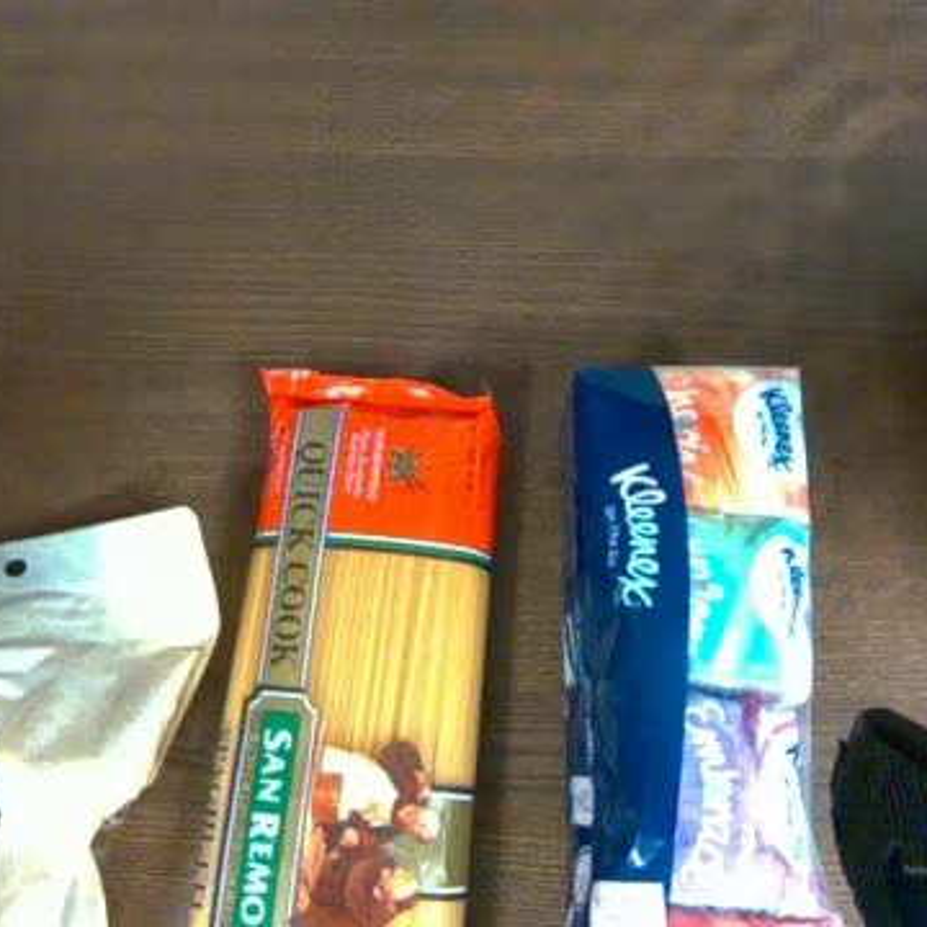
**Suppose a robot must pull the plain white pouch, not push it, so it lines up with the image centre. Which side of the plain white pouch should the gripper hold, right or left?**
Right.

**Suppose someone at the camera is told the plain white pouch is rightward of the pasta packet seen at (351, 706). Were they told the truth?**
No.

